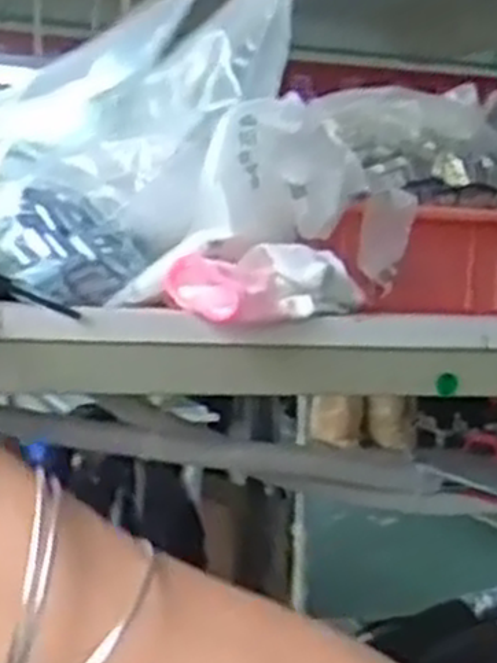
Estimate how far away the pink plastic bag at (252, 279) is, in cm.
63.7
